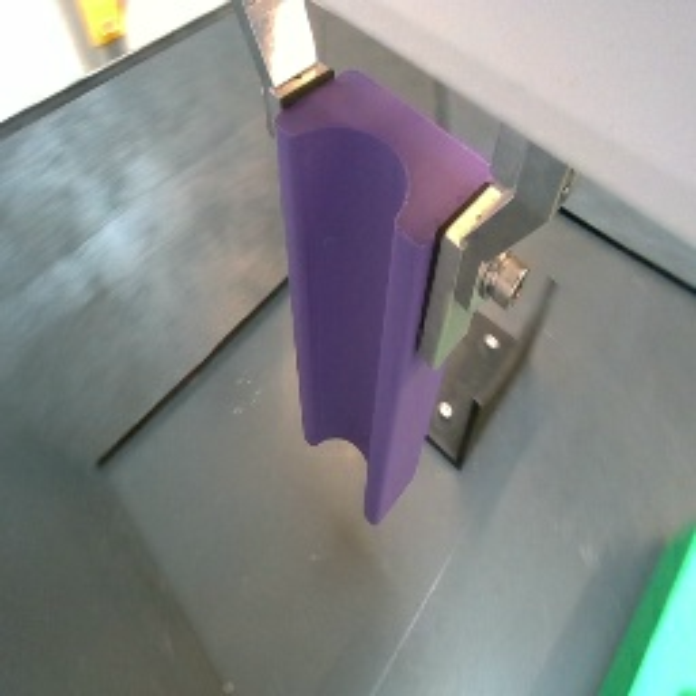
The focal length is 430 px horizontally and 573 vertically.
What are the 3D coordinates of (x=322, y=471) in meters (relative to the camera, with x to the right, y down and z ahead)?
(-0.015, 0.075, 0.355)

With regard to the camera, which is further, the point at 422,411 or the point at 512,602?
the point at 512,602

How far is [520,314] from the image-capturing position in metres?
0.428

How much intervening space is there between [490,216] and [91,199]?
1.206 feet

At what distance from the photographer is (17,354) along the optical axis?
12.93 inches

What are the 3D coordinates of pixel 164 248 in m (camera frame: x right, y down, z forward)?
(-0.160, -0.070, 0.388)

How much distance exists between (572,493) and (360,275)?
0.263m

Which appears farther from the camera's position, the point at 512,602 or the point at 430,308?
the point at 512,602

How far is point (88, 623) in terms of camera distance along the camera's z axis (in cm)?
25.5

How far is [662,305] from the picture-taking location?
428 mm

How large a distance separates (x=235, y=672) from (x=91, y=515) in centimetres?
13.7

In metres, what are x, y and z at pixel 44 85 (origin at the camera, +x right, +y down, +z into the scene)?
(-0.283, -0.191, 0.404)

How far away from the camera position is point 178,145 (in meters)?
0.399

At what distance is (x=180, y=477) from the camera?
0.355 meters

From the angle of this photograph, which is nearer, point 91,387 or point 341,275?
point 341,275

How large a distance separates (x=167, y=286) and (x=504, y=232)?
1.148ft

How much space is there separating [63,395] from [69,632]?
15.2 centimetres

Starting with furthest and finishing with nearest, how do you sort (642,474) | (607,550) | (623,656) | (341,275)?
1. (642,474)
2. (607,550)
3. (623,656)
4. (341,275)

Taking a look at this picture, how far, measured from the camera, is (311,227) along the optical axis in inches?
6.33

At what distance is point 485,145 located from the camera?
0.538m

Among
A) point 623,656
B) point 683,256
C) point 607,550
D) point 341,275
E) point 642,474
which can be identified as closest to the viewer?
point 341,275

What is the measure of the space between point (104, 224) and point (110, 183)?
2.8 centimetres

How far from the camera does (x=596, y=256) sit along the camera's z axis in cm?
46.3
